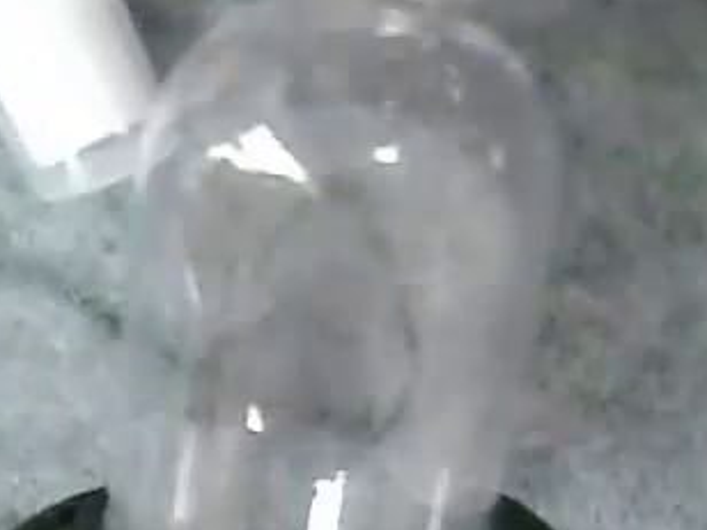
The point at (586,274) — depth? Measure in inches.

About 5.2in.

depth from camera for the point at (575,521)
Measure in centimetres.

About 14.1cm.

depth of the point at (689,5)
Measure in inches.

About 5.0in.

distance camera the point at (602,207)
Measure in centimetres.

About 13.1cm.

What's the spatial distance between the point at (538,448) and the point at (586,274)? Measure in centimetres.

About 2.4cm.

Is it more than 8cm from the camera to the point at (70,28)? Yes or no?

Yes.

